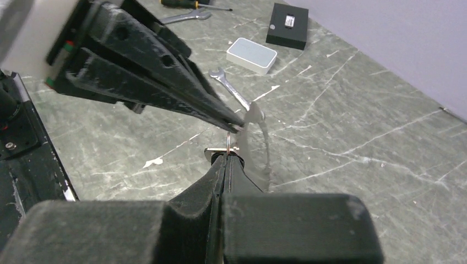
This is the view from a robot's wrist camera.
- So how long's the white box at (248, 54) (inches)?
= 4.2
- The small wrench at (196, 14) and the white box at (248, 54): which is further from the camera?
= small wrench
- I want to know how far the small wrench at (196, 14) is from the white box at (248, 54). Report lengths in inches.
= 8.8
